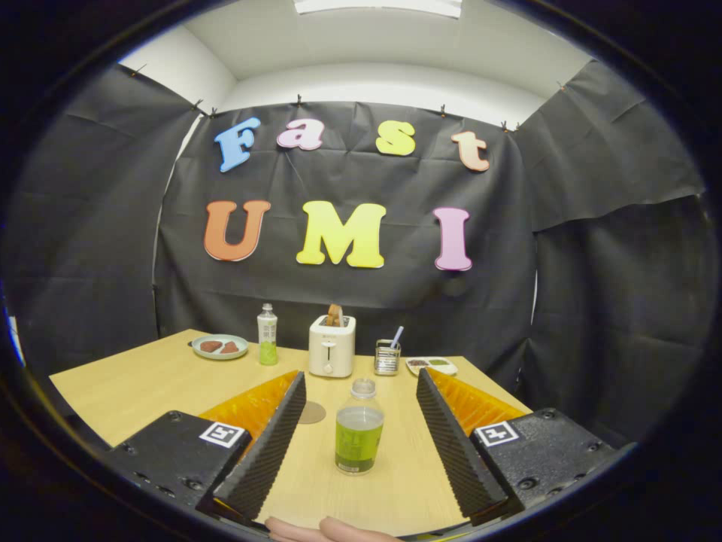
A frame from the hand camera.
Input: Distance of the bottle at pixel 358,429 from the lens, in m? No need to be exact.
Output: 0.21 m
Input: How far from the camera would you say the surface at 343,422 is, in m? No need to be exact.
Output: 0.21 m
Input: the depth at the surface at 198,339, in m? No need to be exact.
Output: 0.66 m
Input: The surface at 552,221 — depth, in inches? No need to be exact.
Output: 30 in
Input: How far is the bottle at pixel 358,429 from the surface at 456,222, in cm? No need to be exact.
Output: 90 cm
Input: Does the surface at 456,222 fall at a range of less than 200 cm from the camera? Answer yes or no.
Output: yes
